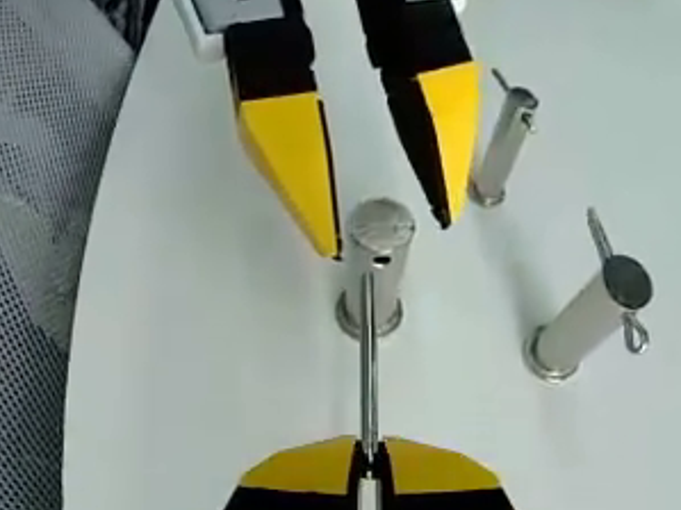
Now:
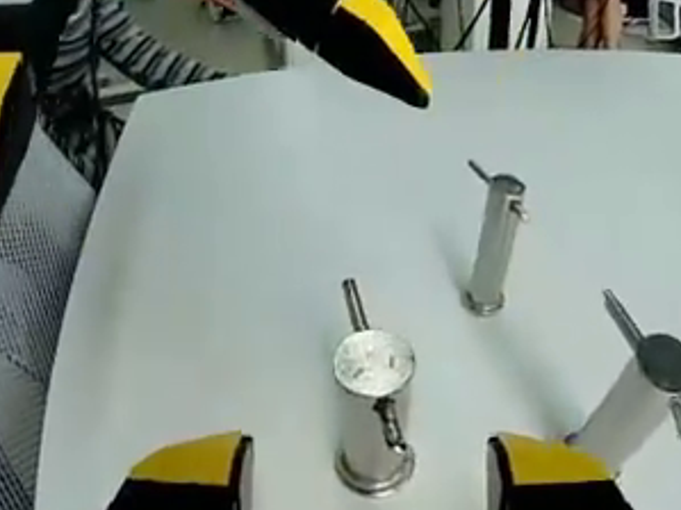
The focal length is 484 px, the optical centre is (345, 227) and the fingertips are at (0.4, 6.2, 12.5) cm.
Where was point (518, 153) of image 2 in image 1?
[540, 60]
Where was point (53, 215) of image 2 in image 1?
[88, 70]
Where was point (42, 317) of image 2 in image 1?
[74, 172]
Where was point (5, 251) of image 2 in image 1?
[42, 108]
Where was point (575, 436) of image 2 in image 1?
[544, 328]
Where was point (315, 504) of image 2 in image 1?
[313, 342]
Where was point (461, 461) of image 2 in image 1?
[443, 324]
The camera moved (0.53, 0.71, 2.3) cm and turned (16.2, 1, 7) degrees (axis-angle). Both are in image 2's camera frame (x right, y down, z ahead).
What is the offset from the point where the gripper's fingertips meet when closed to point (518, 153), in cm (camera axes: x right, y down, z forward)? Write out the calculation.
Match in image 1: (540, 60)
Lens distortion: too large to triangulate
Depth ≈ 30.1 cm
Right of the camera ≈ 11.4 cm
Down from the camera ≈ -4.8 cm
From the fingertips = (right, down, depth) − fingertips = (11.4, -4.8, 30.1) − (0.4, 6.2, 12.5) = (11.0, -11.0, 17.6) cm
Between the fingers? no
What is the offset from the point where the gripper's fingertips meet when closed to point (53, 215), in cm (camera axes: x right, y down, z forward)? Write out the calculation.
Match in image 1: (88, 70)
Lens distortion: too large to triangulate
Depth ≈ 25.2 cm
Right of the camera ≈ -17.5 cm
Down from the camera ≈ -0.7 cm
From the fingertips = (right, down, depth) − fingertips = (-17.5, -0.7, 25.2) − (0.4, 6.2, 12.5) = (-17.9, -6.9, 12.7) cm
Between the fingers? no
